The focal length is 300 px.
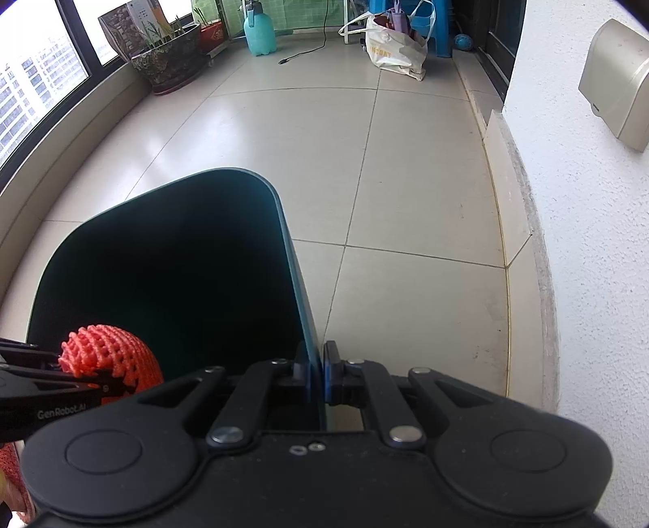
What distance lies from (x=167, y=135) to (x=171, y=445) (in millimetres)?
952

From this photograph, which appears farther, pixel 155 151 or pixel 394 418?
pixel 155 151

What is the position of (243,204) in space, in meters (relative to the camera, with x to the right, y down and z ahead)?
(-0.056, -0.052, 0.194)

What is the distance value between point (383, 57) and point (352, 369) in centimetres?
101.0

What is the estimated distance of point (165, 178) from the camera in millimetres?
634

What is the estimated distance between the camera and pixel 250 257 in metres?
0.23

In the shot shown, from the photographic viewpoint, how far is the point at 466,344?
15.63 inches

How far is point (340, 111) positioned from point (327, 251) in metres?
0.44

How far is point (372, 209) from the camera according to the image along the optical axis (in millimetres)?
521

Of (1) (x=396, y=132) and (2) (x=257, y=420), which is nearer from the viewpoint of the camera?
(2) (x=257, y=420)

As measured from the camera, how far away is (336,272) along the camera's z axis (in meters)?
0.47

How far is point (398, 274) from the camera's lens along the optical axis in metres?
0.46

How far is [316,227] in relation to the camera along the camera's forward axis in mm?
511

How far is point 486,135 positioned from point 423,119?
0.553 feet

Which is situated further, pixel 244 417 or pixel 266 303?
pixel 266 303

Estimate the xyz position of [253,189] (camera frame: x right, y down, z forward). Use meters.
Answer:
(-0.046, -0.057, 0.180)

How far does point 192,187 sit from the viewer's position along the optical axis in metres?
0.18

